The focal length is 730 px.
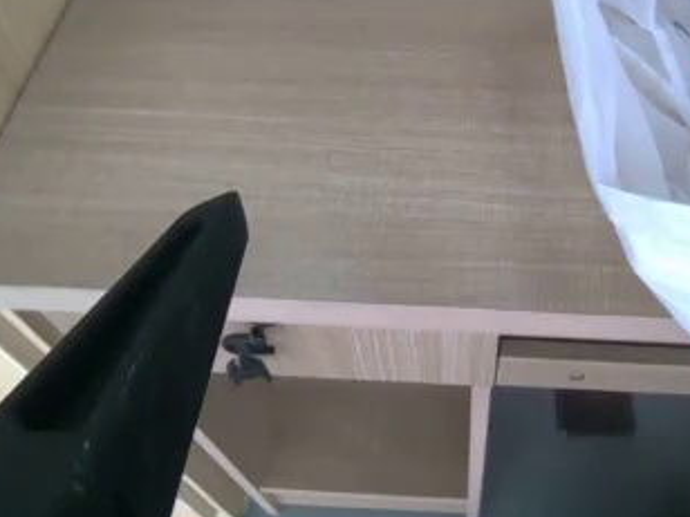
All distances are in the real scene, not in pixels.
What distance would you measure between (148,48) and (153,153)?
95mm

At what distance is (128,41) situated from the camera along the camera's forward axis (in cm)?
52.6

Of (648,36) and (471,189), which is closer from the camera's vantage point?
(471,189)

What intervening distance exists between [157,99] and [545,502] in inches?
30.97

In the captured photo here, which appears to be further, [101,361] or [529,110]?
[529,110]

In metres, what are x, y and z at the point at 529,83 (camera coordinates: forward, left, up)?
(0.474, -0.122, 0.115)

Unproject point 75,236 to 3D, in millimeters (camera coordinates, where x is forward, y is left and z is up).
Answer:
(442, 149, 13)

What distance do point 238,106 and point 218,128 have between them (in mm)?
21

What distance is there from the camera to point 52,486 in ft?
0.259

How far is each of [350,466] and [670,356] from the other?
0.570 m

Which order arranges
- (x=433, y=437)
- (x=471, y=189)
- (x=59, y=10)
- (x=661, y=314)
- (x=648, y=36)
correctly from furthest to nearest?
(x=433, y=437) → (x=59, y=10) → (x=648, y=36) → (x=471, y=189) → (x=661, y=314)

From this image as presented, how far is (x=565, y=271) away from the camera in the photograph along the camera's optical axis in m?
0.397

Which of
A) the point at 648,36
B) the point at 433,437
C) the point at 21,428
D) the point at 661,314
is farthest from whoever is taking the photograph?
the point at 433,437

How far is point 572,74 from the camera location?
1.101ft

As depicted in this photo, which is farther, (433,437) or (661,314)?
(433,437)

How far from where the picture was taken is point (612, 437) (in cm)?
103.7

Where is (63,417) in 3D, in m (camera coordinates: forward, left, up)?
(0.091, 0.032, -0.018)

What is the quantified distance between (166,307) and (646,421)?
107.5cm

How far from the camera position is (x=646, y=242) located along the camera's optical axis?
304 millimetres

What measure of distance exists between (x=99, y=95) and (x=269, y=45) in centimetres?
11.3

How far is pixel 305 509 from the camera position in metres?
1.042

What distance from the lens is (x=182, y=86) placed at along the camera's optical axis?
0.498m

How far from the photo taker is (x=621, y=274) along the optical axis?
1.291ft
